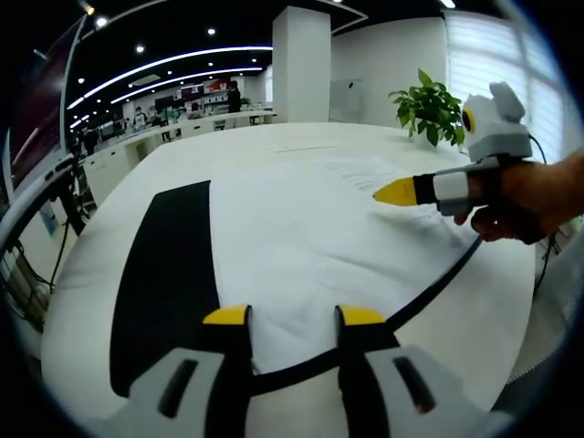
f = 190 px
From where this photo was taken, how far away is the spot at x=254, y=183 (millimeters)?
Roughly 283 millimeters.
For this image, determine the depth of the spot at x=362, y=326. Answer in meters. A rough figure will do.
The spot at x=362, y=326 sits about 0.09 meters away.
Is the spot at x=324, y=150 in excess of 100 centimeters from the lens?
no
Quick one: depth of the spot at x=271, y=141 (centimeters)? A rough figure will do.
Depth: 55 centimeters.
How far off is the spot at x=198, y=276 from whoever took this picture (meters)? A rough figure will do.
I'd say 0.14 meters.
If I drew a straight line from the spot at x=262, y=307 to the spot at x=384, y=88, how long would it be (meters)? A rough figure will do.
It comes to 3.27 meters.
